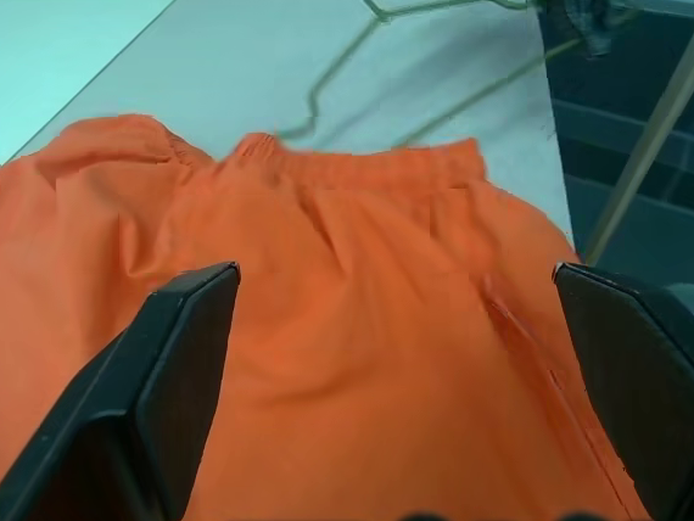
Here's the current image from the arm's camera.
camera to the spot at pixel (458, 233) distance pls
Report lengths in centimetres. 25.4 cm
What's nearer the camera in this picture, the spot at pixel (59, 140) or the spot at pixel (371, 272)? The spot at pixel (371, 272)
What depth does the camera see the spot at pixel (353, 29) at in centimetres? 45.7 cm
Which one is more in the foreground, the spot at pixel (595, 339) or the spot at pixel (179, 121)? The spot at pixel (595, 339)
Could you tell me how far apart the spot at pixel (371, 272) and the spot at pixel (621, 395) really are in centimetres? 16.9 cm
Give me the depth of the spot at pixel (621, 395). Report lengths in centimetres. 8.1 cm
Taking depth into account, what's the distance between the spot at pixel (595, 339) and the spot at pixel (179, 121) in centimetres? 36.1 cm
